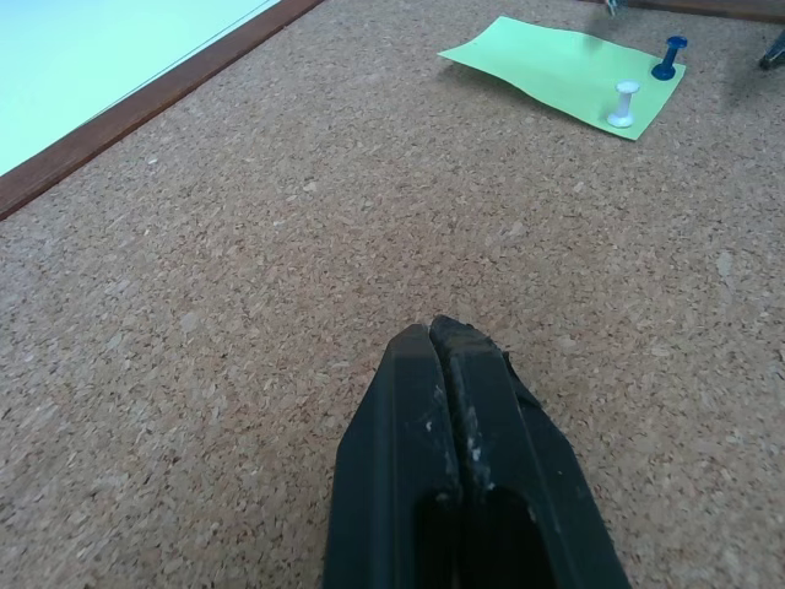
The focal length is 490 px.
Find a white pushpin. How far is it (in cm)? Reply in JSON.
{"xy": [622, 119], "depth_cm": 15.0}
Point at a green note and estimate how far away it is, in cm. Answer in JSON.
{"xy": [570, 70], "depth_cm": 17.3}
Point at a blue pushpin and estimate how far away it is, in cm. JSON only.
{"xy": [664, 70], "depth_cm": 16.5}
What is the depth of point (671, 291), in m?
0.111
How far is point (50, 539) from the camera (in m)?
0.088
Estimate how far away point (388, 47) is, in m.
0.199
